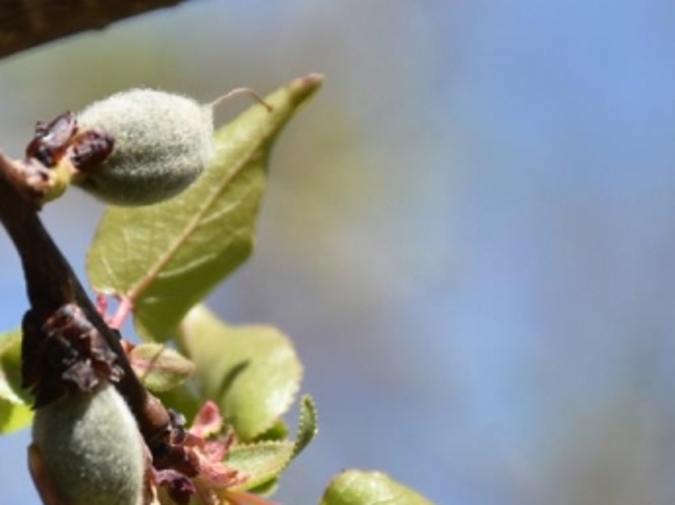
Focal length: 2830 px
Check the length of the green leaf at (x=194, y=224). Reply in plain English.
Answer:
End to end, the green leaf at (x=194, y=224) spans about 2.6 cm.
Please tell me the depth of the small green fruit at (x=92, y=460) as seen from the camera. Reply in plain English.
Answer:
From where the picture was taken, the small green fruit at (x=92, y=460) is about 22.1 cm away.
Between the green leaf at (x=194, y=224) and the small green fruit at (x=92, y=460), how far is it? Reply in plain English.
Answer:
The estimated distance from the green leaf at (x=194, y=224) to the small green fruit at (x=92, y=460) is 3.8 cm.
